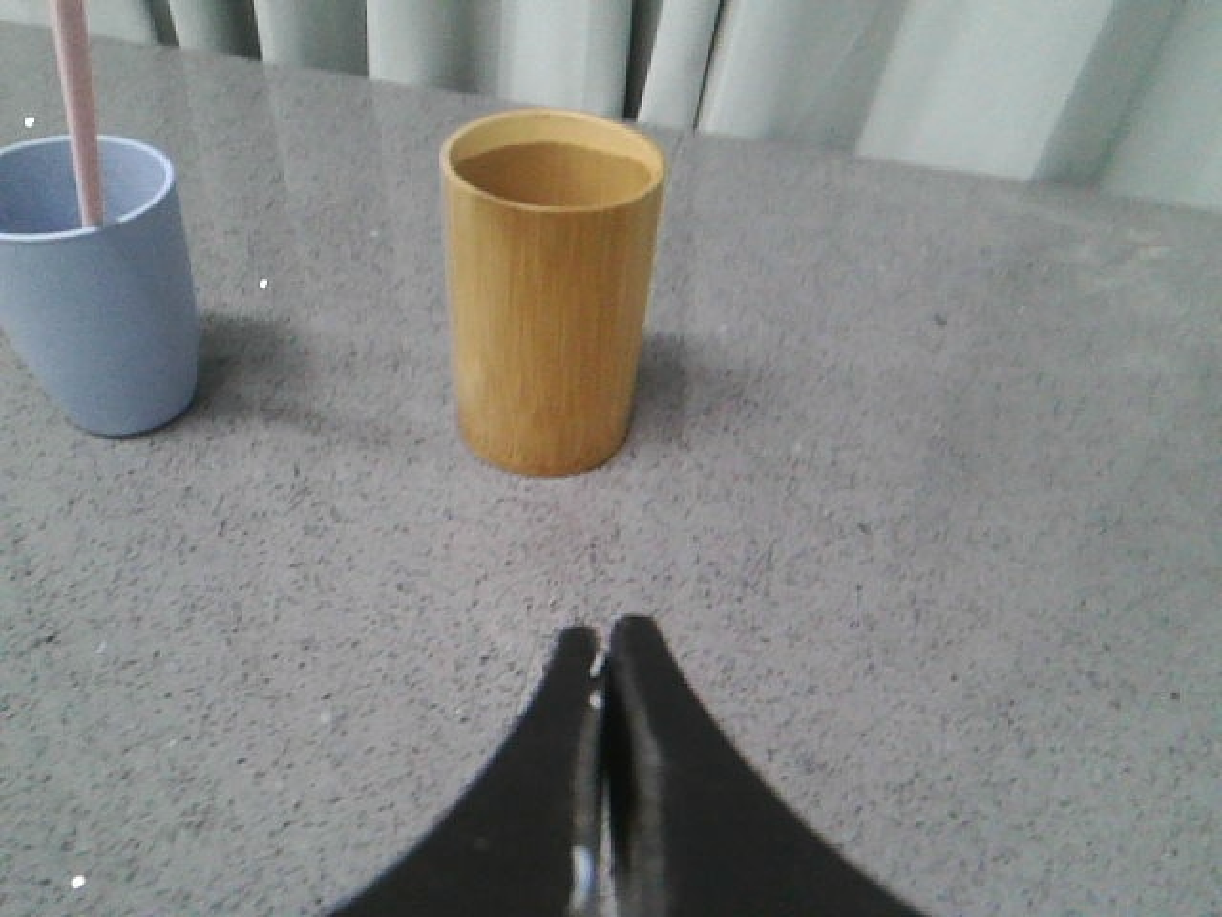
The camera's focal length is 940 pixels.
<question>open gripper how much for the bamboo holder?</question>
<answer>76mm or so.</answer>
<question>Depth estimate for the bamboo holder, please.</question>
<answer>It's roughly 380mm from the lens.</answer>
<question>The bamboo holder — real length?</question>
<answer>I'd say 147mm.</answer>
